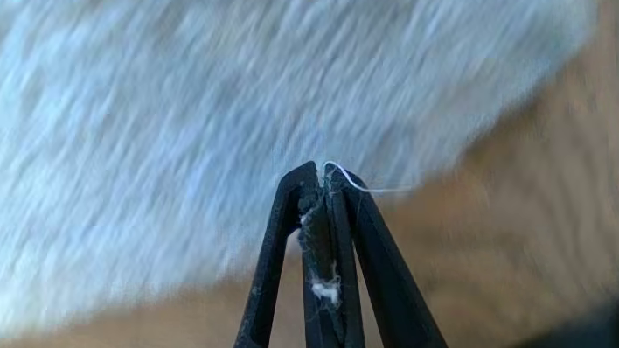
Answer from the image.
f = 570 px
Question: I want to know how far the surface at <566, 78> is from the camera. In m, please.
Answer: about 0.213 m

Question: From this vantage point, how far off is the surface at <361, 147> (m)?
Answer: about 0.202 m

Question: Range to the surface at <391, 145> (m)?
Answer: about 0.206 m

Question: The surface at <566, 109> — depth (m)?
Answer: about 0.226 m

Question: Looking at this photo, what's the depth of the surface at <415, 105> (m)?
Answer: about 0.196 m

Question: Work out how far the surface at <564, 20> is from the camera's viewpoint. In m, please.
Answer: about 0.191 m

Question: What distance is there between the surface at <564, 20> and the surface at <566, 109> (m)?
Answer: about 0.046 m

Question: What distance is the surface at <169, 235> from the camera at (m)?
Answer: about 0.210 m

